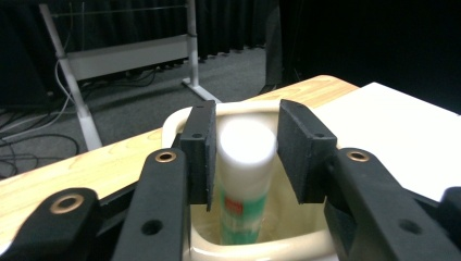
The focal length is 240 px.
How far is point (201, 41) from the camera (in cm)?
209.6
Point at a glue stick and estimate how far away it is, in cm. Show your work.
Position in the image: (247, 140)
Opposite edges: (220, 179), (270, 179)
Apparent size = 270 - 220 = 50 px
Actual size ≈ 2.3 cm
Distance from the camera = focal length · actual size / apparent size = 240 · 2.3 / 50 = 11.0 cm
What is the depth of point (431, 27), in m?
0.85
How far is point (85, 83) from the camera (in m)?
1.71
